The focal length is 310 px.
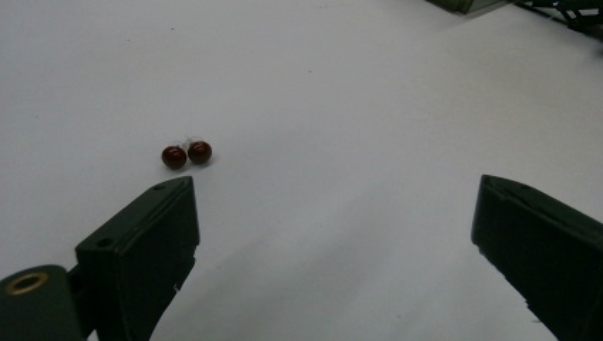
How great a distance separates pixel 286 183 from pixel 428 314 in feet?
0.273

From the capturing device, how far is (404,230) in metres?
0.144

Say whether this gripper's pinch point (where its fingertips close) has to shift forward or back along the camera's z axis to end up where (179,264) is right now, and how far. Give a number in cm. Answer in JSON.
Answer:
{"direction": "back", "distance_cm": 3.7}

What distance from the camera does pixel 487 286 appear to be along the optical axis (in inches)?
5.16

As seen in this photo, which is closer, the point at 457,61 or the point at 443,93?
the point at 443,93

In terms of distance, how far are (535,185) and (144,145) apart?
0.703ft

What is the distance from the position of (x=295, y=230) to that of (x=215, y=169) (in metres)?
0.051

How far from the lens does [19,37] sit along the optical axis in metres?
0.207

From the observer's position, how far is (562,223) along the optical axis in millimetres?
64

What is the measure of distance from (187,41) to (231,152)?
116 millimetres

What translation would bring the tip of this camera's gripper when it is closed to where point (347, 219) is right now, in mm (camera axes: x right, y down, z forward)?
(12, 15, 31)

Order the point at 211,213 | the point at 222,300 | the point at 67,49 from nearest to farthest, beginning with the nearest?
the point at 222,300, the point at 211,213, the point at 67,49

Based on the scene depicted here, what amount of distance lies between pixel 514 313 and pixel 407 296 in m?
0.044

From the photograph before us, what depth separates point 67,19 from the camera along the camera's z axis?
0.749 feet

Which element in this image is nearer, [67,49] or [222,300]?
[222,300]

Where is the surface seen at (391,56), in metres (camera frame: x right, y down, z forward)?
(0.072, -0.091, 0.245)

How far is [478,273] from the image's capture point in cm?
13.4

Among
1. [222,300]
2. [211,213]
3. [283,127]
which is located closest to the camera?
[222,300]

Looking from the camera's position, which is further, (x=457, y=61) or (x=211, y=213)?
(x=457, y=61)

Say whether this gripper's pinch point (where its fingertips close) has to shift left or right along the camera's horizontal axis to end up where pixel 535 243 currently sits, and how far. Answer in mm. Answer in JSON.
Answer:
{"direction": "right", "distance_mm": 43}

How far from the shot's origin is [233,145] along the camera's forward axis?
0.547ft

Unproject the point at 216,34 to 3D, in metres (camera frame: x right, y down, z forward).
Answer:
(-0.065, -0.105, 0.237)

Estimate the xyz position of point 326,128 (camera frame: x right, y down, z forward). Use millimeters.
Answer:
(14, -25, 183)

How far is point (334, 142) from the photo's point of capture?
6.93 inches

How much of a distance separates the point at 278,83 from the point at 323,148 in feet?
0.210

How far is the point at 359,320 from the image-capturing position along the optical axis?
0.117 meters

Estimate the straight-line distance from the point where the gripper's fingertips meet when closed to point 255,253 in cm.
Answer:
4.3
